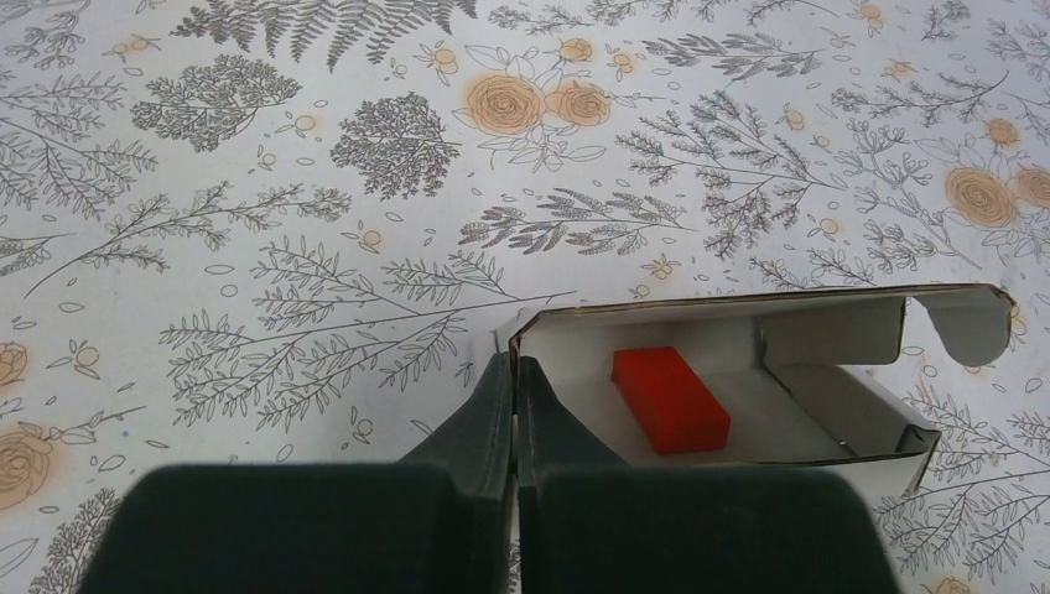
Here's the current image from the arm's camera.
What's the depth to the box? (Unit: centimeters) Round it. Number only.

22

Find the true width of the red block. (Unit: centimeters) Round it. Number only.

3

